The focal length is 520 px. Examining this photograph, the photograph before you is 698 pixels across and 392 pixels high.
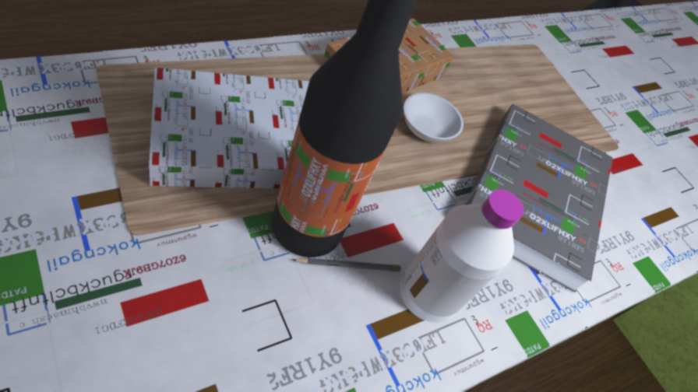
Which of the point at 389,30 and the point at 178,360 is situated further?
the point at 178,360

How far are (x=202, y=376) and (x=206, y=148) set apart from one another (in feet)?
0.723

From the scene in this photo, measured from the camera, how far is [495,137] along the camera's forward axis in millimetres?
694

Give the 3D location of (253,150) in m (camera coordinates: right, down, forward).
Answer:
(-0.099, -0.047, 0.543)

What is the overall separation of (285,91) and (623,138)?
528 millimetres

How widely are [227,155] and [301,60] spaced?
0.228m

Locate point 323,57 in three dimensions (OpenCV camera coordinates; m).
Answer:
(-0.033, -0.182, 0.692)

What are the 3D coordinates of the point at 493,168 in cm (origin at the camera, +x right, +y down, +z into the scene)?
(17.4, -3.3, 63.3)

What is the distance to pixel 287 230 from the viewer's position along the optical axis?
50.2cm

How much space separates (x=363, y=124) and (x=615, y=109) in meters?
0.625

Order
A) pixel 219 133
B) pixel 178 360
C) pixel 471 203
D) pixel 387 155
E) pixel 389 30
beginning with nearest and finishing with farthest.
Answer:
1. pixel 389 30
2. pixel 178 360
3. pixel 219 133
4. pixel 471 203
5. pixel 387 155

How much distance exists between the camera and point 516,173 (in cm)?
63.8

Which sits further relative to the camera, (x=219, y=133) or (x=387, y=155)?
(x=387, y=155)

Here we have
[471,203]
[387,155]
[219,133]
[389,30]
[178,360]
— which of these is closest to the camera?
[389,30]

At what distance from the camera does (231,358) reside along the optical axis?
17.73 inches

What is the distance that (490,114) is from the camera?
0.740 m

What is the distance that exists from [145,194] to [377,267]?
243 mm

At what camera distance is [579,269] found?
1.882ft

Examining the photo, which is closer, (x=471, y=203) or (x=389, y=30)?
(x=389, y=30)

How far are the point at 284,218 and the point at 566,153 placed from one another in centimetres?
40.3

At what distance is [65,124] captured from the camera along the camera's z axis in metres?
0.545

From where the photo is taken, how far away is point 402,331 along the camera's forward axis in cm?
50.8

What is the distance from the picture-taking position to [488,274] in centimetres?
44.7
